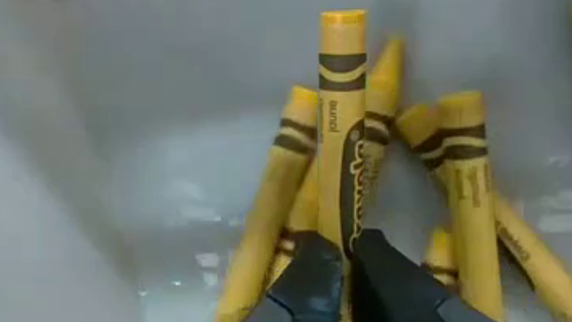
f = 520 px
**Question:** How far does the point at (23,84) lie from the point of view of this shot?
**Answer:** Roughly 102 millimeters

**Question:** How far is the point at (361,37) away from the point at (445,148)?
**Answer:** Roughly 28 millimeters

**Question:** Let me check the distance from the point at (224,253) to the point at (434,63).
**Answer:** Roughly 64 millimeters

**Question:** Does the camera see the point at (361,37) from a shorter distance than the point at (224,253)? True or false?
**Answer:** True

